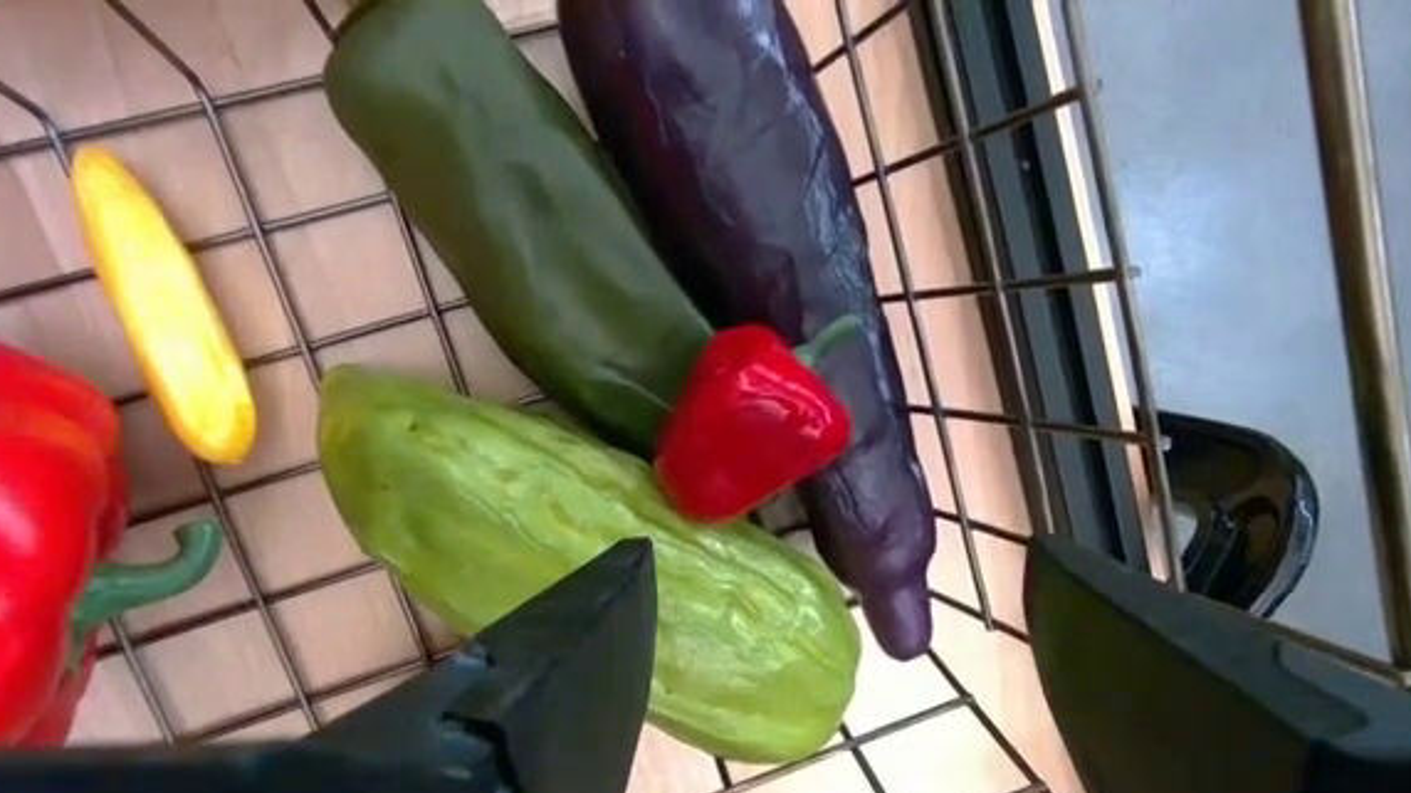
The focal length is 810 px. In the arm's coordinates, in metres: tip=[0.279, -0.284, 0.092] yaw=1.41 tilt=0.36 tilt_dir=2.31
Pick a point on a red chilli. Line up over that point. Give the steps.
Red chilli: at (745, 423)
Spot straight below the gripper: (749, 521)
Error right in the image ≈ -0.004 m
Error up in the image ≈ 0.020 m
Image right, in the arm's axes = (cos(yaw), sin(yaw)) = (cos(1.41), sin(1.41)) = (0.160, 0.987)
Image up, in the arm's axes = (-sin(yaw), cos(yaw)) = (-0.987, 0.160)
Move = error right × image right + error up × image up = -0.004 × (0.160, 0.987) + 0.020 × (-0.987, 0.160) = (-0.020, -0.001) m
New position = tip + move = (0.279, -0.284) + (-0.020, -0.001) = (0.259, -0.285) m
Distance to move = √((-0.020)² + (-0.001)²) = 0.02002 m
Lined up before moving (within 0.02 m)? 0.02002 ≥ 0.02, so no
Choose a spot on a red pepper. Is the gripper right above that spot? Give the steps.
Red pepper: at (25, 534)
Spot straight below the gripper: (749, 521)
Error right in the image ≈ -0.113 m
Error up in the image ≈ 0.004 m
Image right, in the arm's axes = (cos(yaw), sin(yaw)) = (cos(1.41), sin(1.41)) = (0.160, 0.987)
Image up, in the arm's axes = (-sin(yaw), cos(yaw)) = (-0.987, 0.160)
Move = error right × image right + error up × image up = -0.113 × (0.160, 0.987) + 0.004 × (-0.987, 0.160) = (-0.022, -0.111) m
New position = tip + move = (0.279, -0.284) + (-0.022, -0.111) = (0.257, -0.395) m
Distance to move = √((-0.022)² + (-0.111)²) = 0.113 m
Lined up (within 0.02 m)? 0.113 ≥ 0.02, so no
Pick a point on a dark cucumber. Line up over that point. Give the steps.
Dark cucumber: at (502, 221)
Spot straight below the gripper: (749, 521)
Error right in the image ≈ -0.046 m
Error up in the image ≈ 0.056 m
Image right, in the arm's axes = (cos(yaw), sin(yaw)) = (cos(1.41), sin(1.41)) = (0.160, 0.987)
Image up, in the arm's axes = (-sin(yaw), cos(yaw)) = (-0.987, 0.160)
Move = error right × image right + error up × image up = -0.046 × (0.160, 0.987) + 0.056 × (-0.987, 0.160) = (-0.063, -0.036) m
New position = tip + move = (0.279, -0.284) + (-0.063, -0.036) = (0.216, -0.320) m
Distance to move = √((-0.063)² + (-0.036)²) = 0.073 m
Lined up before moving (within 0.02 m)? 0.073 ≥ 0.02, so no
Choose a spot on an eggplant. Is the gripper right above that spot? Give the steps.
Eggplant: at (754, 260)
Spot straight below the gripper: (749, 521)
Error right in the image ≈ 0.002 m
Error up in the image ≈ 0.050 m
Image right, in the arm's axes = (cos(yaw), sin(yaw)) = (cos(1.41), sin(1.41)) = (0.160, 0.987)
Image up, in the arm's axes = (-sin(yaw), cos(yaw)) = (-0.987, 0.160)
Move = error right × image right + error up × image up = 0.002 × (0.160, 0.987) + 0.050 × (-0.987, 0.160) = (-0.049, 0.010) m
New position = tip + move = (0.279, -0.284) + (-0.049, 0.010) = (0.230, -0.274) m
Distance to move = √((-0.049)² + 0.010²) = 0.050 m
Lined up (within 0.02 m)? 0.050 ≥ 0.02, so no
